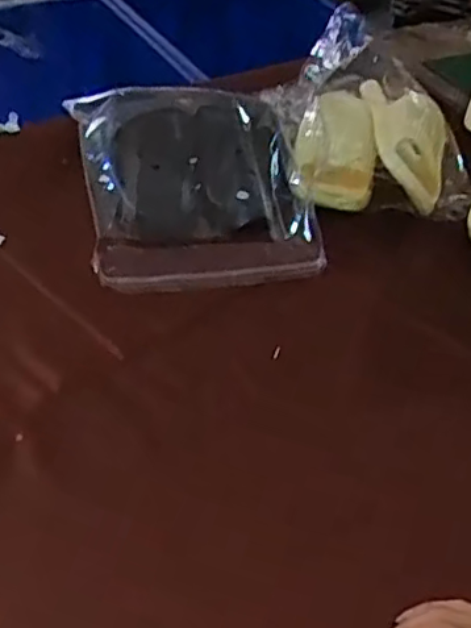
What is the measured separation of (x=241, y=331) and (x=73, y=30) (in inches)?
44.19

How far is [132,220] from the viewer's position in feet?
2.62

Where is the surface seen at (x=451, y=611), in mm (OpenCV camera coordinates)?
(146, 200, 483)

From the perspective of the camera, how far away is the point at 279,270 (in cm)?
77.2

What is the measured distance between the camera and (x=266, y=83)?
3.508 feet

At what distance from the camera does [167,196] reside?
2.709 ft

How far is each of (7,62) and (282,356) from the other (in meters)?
1.14

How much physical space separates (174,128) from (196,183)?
2.79 inches

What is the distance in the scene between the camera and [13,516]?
0.57 metres

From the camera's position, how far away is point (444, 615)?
0.48 meters

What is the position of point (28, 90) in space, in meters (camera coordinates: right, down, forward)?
(-0.421, -0.455, 1.564)

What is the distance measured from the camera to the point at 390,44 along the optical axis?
126.8 cm

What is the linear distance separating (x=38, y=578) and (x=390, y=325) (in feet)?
1.35

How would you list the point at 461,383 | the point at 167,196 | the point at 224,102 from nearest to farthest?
the point at 461,383 < the point at 167,196 < the point at 224,102

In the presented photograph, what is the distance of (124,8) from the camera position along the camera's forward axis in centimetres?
158.9

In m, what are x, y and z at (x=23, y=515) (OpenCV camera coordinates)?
(-0.163, 0.155, 0.573)

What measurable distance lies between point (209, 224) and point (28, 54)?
0.98 metres

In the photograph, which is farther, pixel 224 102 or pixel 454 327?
pixel 224 102

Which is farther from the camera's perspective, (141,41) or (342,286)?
(141,41)

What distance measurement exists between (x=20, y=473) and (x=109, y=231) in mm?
298

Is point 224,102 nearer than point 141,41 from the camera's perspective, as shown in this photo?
Yes

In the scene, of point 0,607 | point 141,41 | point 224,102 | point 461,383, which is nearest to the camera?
point 0,607

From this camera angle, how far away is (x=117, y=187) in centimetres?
81.5
